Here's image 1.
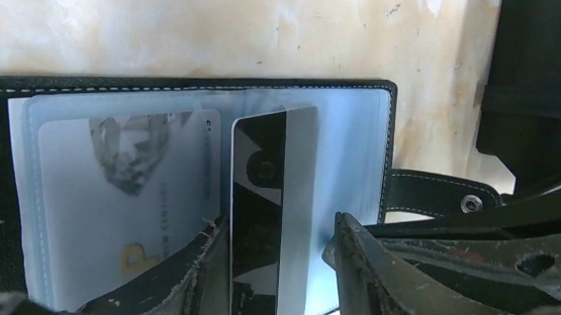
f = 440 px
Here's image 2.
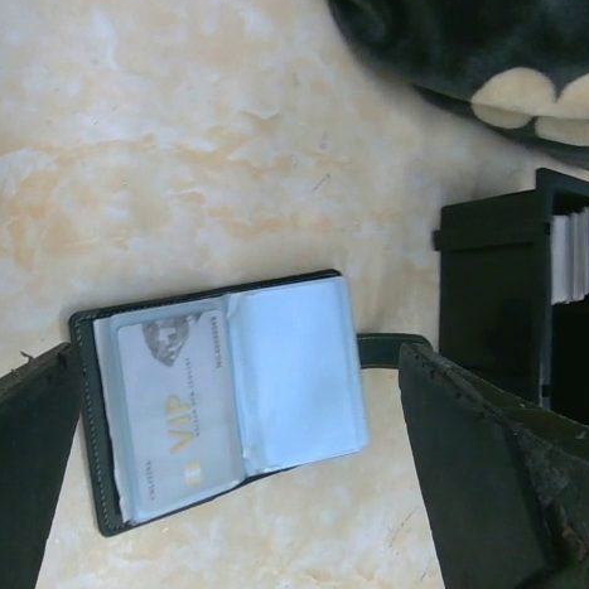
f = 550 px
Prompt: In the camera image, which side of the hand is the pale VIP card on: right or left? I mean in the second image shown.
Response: Left.

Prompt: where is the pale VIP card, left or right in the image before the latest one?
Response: Left.

